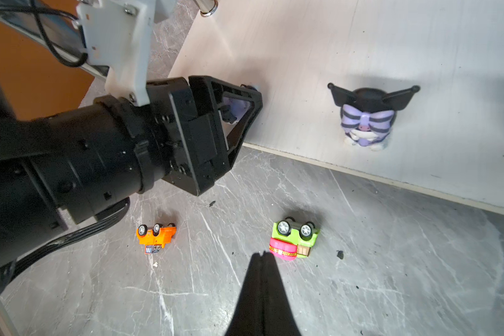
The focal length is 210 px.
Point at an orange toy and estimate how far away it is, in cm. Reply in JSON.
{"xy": [156, 237], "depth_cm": 26.9}
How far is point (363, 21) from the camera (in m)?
0.21
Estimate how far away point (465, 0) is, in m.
0.18
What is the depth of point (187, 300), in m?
0.25
